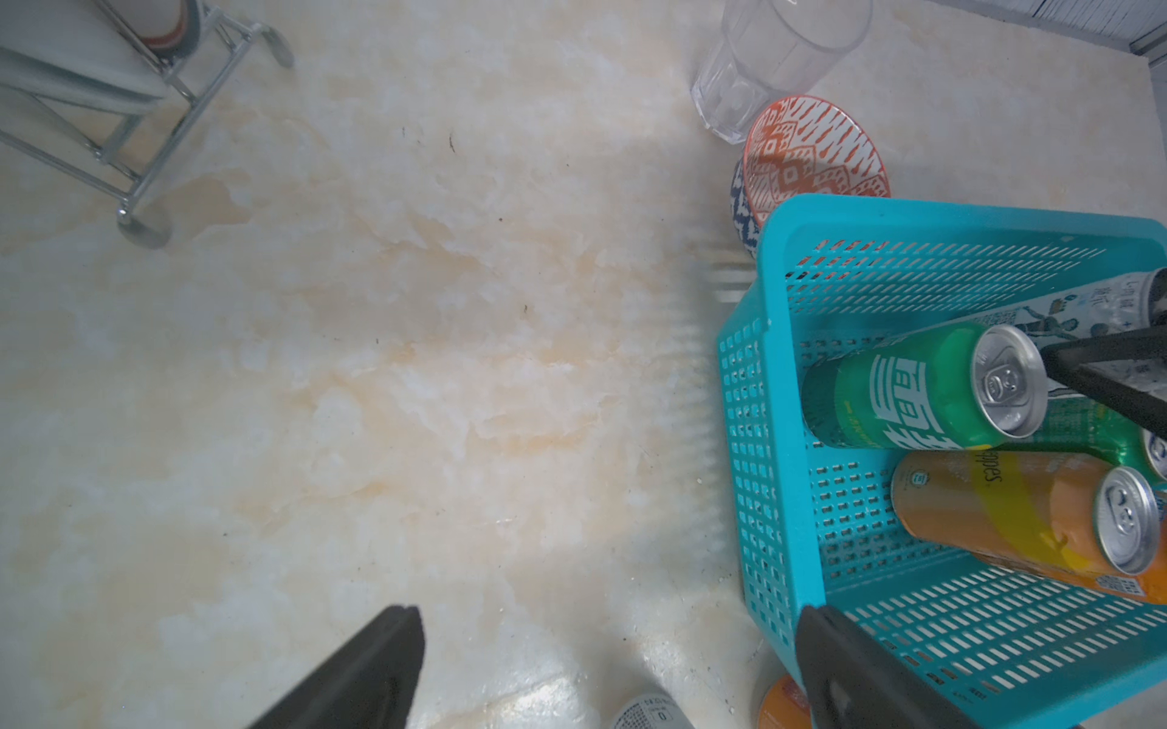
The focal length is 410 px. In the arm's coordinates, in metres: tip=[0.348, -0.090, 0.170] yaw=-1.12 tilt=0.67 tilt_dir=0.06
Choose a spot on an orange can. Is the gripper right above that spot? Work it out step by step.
Orange can: pixel (1059, 514)
Spot straight below the gripper: (520, 511)
Offset right in the picture: about 0.276 m
Offset up in the picture: about 0.000 m
Picture right, in the arm's axes = (cos(yaw), sin(yaw)) = (cos(-1.12), sin(-1.12)) = (0.436, -0.900)
Picture up, in the arm's axes = (-sin(yaw), cos(yaw)) = (0.900, 0.436)
Move = offset right * picture right + offset up * picture up = 0.276 * (0.436, -0.900) + 0.000 * (0.900, 0.436) = (0.120, -0.248) m
Goal = tip + move = (0.348, -0.090) + (0.120, -0.248) = (0.468, -0.338) m
Distance to move = sqrt(0.120^2 + (-0.248)^2) = 0.276 m
Lined up (within 0.02 m)? 0.276 >= 0.02, so no
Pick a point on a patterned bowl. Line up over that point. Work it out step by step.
Patterned bowl: pixel (808, 147)
Spot straight below the gripper: (520, 511)
Offset right in the picture: about 0.189 m
Offset up in the picture: about 0.226 m
Picture right, in the arm's axes = (cos(yaw), sin(yaw)) = (cos(-1.12), sin(-1.12)) = (0.436, -0.900)
Picture up, in the arm's axes = (-sin(yaw), cos(yaw)) = (0.900, 0.436)
Move = offset right * picture right + offset up * picture up = 0.189 * (0.436, -0.900) + 0.226 * (0.900, 0.436) = (0.286, -0.072) m
Goal = tip + move = (0.348, -0.090) + (0.286, -0.072) = (0.634, -0.162) m
Distance to move = sqrt(0.286^2 + (-0.072)^2) = 0.295 m
Lined up before moving (within 0.02 m)? 0.295 >= 0.02, so no
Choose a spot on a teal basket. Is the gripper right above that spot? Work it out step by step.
Teal basket: pixel (1035, 651)
Spot straight below the gripper: (520, 511)
Offset right in the picture: about 0.302 m
Offset up in the picture: about -0.081 m
Picture right, in the arm's axes = (cos(yaw), sin(yaw)) = (cos(-1.12), sin(-1.12)) = (0.436, -0.900)
Picture up, in the arm's axes = (-sin(yaw), cos(yaw)) = (0.900, 0.436)
Move = offset right * picture right + offset up * picture up = 0.302 * (0.436, -0.900) + (-0.081) * (0.900, 0.436) = (0.059, -0.307) m
Goal = tip + move = (0.348, -0.090) + (0.059, -0.307) = (0.407, -0.397) m
Distance to move = sqrt(0.059^2 + (-0.307)^2) = 0.313 m
Lined up (within 0.02 m)? 0.313 >= 0.02, so no
